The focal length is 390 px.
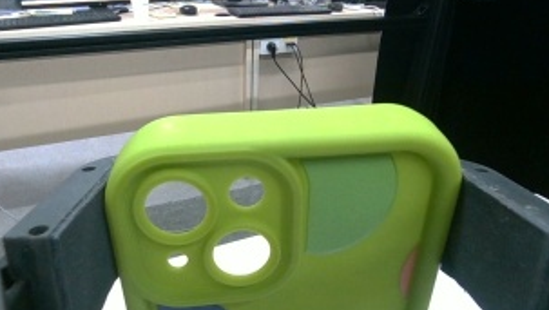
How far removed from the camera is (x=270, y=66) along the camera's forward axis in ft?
5.551

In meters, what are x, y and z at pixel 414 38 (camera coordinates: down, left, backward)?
(-0.393, -0.470, -1.361)

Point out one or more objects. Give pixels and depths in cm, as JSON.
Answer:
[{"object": "phone case", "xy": [288, 240], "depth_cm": 8.0}]

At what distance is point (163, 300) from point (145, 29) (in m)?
1.024

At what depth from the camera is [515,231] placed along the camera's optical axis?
7.2 centimetres

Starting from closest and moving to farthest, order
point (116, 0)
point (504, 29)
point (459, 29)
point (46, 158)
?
point (504, 29), point (459, 29), point (116, 0), point (46, 158)

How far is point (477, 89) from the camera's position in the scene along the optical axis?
4.323 feet

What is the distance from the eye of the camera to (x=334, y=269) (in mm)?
86

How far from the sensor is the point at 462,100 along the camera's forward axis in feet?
4.506

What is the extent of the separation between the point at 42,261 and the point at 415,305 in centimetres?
8.1

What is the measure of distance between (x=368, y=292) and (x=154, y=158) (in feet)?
0.185

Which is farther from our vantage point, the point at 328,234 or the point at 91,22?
the point at 91,22

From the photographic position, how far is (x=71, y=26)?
1.346 metres

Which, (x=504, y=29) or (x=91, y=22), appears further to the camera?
(x=91, y=22)

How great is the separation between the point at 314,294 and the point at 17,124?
1.631m

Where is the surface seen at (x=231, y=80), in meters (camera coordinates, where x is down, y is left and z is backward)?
(-0.318, 0.189, -1.671)

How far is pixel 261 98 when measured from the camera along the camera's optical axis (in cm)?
175.4

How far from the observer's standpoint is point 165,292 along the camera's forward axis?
0.276 feet
